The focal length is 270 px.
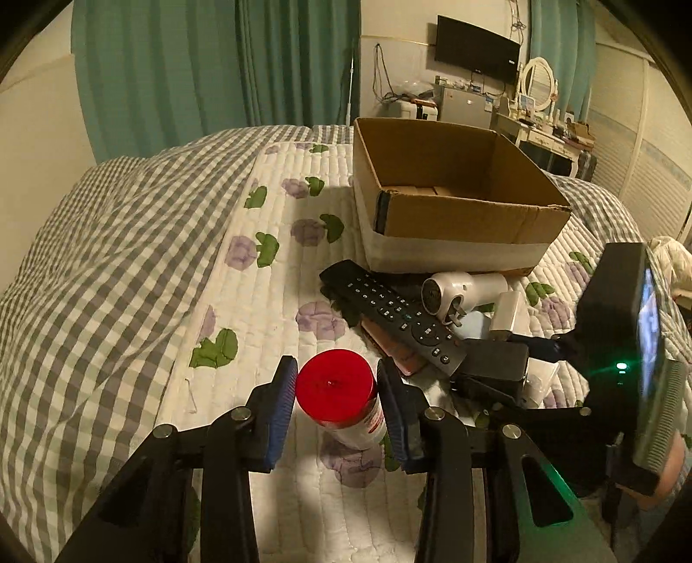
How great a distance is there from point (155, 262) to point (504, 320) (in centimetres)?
30.8

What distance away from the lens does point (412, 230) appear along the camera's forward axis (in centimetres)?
19.8

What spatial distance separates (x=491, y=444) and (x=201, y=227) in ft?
0.911

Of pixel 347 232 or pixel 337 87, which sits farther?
pixel 337 87

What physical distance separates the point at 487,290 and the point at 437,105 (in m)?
1.764

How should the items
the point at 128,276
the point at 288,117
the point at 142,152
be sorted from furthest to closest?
1. the point at 288,117
2. the point at 142,152
3. the point at 128,276

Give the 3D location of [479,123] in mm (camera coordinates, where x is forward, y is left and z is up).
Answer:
(1357, -1000, 1204)

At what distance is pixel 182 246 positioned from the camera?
0.691 ft

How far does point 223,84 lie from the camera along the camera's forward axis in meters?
1.232

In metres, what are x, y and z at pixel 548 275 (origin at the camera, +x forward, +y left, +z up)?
(0.261, -0.274, 0.028)

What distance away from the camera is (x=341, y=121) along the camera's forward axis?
1797 mm

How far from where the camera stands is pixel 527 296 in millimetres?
255

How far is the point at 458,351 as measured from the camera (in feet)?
0.632

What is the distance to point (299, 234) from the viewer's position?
0.962ft

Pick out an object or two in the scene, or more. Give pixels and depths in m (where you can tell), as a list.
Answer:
- grey checked blanket [95,277]
- open cardboard box [454,195]
- quilted floral bedspread [268,303]: 0.231 m
- red cap [342,396]: 0.100 m

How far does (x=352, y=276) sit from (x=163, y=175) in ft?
0.914

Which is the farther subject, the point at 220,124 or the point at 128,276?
the point at 220,124

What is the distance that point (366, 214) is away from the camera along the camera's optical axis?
23.6 centimetres
